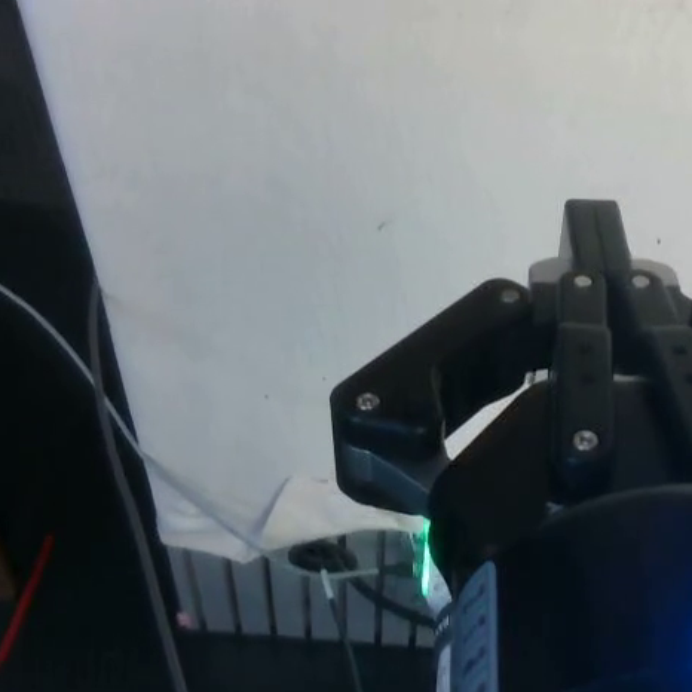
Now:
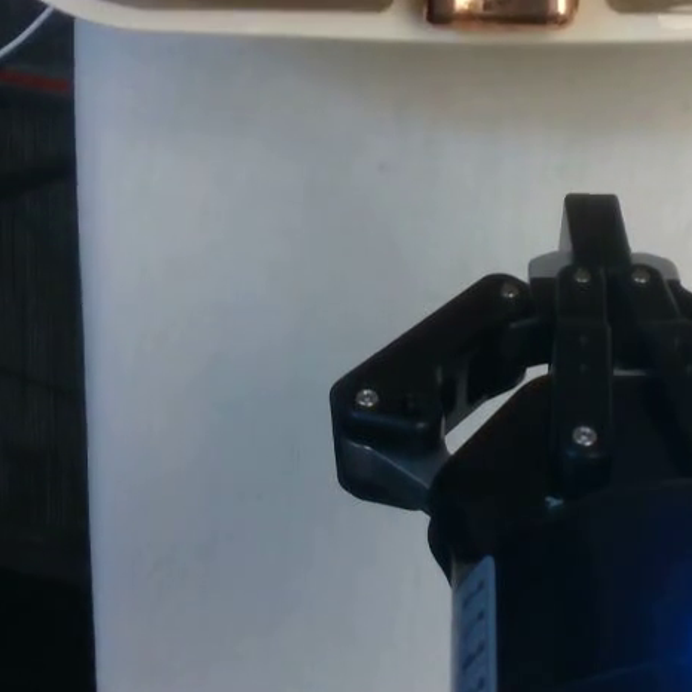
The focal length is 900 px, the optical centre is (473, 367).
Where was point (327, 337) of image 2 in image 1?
out of view
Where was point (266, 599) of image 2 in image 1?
[206, 161]
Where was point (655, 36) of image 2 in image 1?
out of view
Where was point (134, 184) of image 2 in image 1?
out of view
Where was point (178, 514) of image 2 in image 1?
[115, 91]
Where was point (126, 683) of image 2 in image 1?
[111, 242]
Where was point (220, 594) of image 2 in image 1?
[167, 160]
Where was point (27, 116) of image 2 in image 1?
out of view
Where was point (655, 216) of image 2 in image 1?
out of view
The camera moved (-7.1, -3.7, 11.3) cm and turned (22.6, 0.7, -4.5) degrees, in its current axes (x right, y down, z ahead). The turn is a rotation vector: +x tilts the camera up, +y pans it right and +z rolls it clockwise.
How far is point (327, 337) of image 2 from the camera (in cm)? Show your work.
Match in image 1: out of view, so can't triangulate
Depth ≈ 46.1 cm
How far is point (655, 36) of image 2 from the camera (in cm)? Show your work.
Match in image 1: out of view, so can't triangulate
Depth ≈ 27.2 cm
